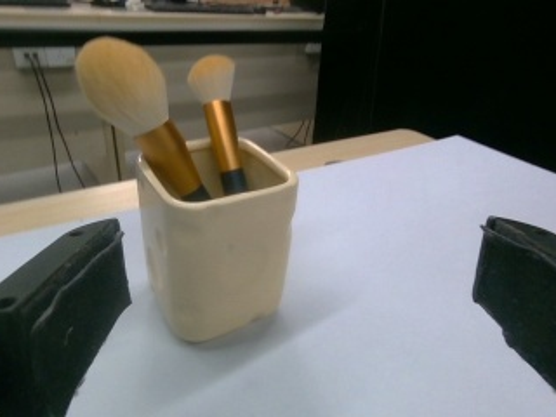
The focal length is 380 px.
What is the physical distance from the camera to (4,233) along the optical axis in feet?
1.139

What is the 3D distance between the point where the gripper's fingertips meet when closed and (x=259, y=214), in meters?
0.098

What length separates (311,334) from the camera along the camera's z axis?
0.864 ft

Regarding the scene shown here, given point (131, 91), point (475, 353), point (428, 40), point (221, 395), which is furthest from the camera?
point (428, 40)

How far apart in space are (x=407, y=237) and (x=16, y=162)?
1323 mm

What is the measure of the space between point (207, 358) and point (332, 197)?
0.247 meters

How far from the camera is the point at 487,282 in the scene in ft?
0.299

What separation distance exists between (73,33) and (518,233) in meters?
1.017

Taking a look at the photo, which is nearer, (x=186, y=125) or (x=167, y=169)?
(x=167, y=169)

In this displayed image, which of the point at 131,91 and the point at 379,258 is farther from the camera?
the point at 379,258

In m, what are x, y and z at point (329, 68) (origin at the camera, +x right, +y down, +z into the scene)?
(0.184, -0.508, 1.377)

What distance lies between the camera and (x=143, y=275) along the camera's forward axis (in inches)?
11.62

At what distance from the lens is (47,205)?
0.396 meters

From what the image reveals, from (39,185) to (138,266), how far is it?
1.302m

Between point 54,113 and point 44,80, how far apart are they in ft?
0.361

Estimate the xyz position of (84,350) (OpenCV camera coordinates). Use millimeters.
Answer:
(-38, 28, 72)

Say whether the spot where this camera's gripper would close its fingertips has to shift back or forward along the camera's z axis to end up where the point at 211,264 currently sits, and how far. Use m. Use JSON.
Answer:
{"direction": "forward", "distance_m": 0.095}

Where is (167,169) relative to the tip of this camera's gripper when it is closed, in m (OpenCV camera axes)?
(-0.070, -0.030, 0.105)

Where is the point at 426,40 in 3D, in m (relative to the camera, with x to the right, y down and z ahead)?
(0.498, -0.564, 1.285)

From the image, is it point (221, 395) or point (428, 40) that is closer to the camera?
point (221, 395)

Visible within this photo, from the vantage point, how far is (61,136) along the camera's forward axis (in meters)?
1.270

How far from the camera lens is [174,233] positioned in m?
0.196

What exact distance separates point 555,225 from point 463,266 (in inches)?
6.43

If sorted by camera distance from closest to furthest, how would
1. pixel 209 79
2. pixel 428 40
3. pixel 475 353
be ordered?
pixel 209 79 < pixel 475 353 < pixel 428 40

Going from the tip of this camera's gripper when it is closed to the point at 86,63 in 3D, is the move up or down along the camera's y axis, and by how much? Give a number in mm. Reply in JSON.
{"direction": "up", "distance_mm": 82}

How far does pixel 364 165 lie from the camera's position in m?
0.516

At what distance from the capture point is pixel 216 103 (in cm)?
24.3
